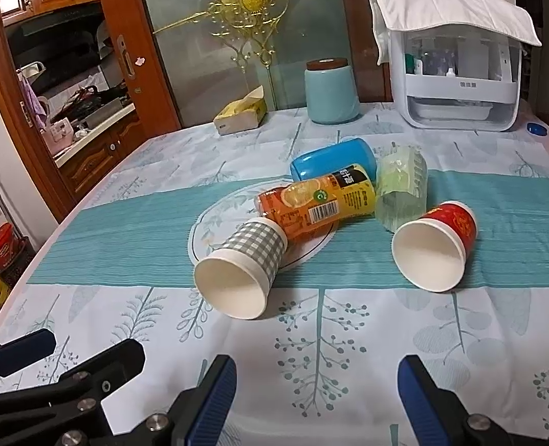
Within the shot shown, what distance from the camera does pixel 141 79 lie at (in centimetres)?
83.1

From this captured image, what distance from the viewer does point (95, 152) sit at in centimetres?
151.1

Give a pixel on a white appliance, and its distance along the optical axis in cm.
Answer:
(457,74), 47.3 cm

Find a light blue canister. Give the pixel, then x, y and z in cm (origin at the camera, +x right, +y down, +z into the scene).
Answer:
(332,91), at (10.9, -27.1, 59.0)

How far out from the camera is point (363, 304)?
0.267m

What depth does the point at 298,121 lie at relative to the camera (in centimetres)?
68.9

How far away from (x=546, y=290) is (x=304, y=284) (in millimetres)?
253

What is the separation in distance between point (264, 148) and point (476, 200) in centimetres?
39.4

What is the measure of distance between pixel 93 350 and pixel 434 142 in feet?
1.984

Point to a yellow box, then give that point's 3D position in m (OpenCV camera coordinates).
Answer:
[242, 114], at (-0.079, -0.253, 0.695)

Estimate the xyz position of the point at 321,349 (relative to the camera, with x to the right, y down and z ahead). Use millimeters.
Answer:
(38, 104, 242)

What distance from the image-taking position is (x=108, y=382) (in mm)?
108

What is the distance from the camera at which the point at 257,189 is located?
1.567 feet

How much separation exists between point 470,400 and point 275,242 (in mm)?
222

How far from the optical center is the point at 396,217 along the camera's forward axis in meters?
0.318

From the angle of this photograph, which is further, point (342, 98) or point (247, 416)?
point (342, 98)

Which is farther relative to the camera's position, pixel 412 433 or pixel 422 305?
pixel 422 305

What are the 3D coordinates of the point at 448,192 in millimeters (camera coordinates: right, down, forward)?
(228, -48, 371)

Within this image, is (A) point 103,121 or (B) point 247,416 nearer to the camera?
(B) point 247,416

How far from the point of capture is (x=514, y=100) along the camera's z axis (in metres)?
0.444
